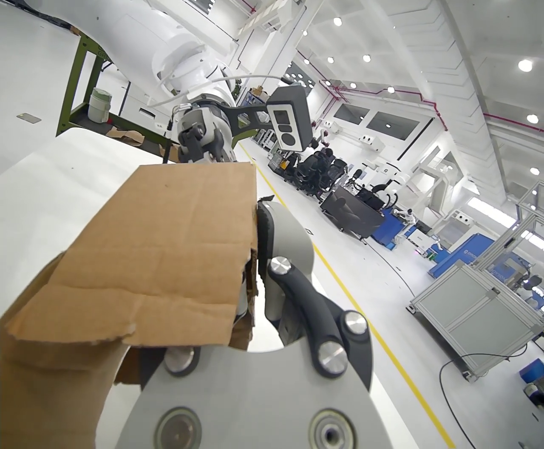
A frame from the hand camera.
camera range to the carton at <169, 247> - 79mm.
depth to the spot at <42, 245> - 234mm.
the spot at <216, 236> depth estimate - 84mm.
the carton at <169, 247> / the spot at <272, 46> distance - 6016mm.
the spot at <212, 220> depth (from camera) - 91mm.
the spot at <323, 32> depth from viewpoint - 5453mm.
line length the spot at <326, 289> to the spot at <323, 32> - 6950mm.
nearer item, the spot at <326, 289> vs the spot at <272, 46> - The spot at <326, 289>.
